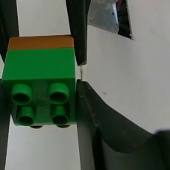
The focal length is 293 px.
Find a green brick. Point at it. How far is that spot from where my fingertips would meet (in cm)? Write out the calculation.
Where the fingertips would meet: pixel (43, 88), depth ≈ 14.9 cm
Green brick: pixel (39, 84), depth ≈ 12.6 cm
Forward = object depth - fingertip depth = 12.6 - 14.9 = -2.3 cm
Right of the fingertips ≈ -0.1 cm
Down from the fingertips ≈ -0.4 cm
Distance = sqrt(forward^2 + right^2 + down^2) = sqrt((-2.3)^2 + (-0.1)^2 + (-0.4)^2) = 2.3 cm
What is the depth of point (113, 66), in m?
0.512
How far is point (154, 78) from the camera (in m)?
0.563
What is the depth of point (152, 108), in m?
0.528
